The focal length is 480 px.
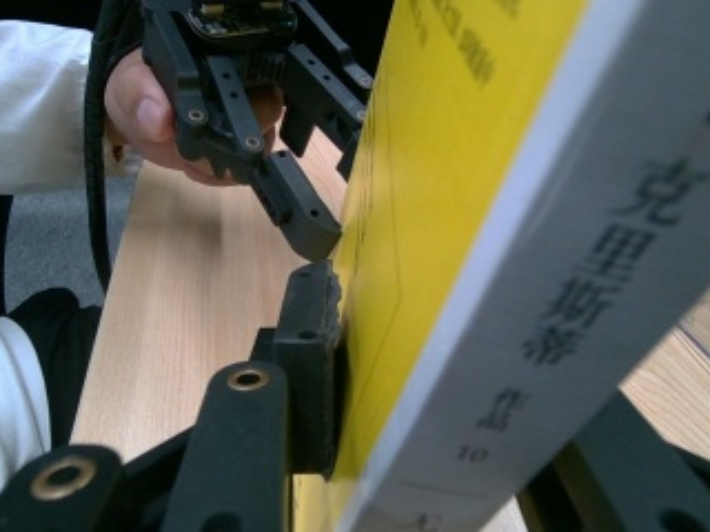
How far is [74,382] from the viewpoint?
283 mm

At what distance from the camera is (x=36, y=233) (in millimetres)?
1218

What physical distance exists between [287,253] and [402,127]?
226 millimetres

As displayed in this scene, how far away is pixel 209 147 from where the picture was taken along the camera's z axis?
180 mm

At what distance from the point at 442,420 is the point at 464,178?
1.01 inches

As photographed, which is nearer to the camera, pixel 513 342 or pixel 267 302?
pixel 513 342

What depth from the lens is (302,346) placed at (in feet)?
0.251

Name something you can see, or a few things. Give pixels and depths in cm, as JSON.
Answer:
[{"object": "yellow cover", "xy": [429, 189], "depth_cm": 6.0}]

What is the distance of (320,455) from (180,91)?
15.5cm

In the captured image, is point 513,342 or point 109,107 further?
point 109,107

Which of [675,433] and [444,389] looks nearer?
[444,389]

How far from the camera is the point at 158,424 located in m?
0.199

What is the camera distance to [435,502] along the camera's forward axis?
0.062 m

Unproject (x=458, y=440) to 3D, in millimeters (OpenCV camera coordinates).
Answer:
(11, 19, 54)

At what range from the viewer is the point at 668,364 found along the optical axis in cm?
26.6

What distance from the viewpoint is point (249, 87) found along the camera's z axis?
22.3 cm

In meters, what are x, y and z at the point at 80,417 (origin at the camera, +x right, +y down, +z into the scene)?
(-0.115, 0.064, 0.197)
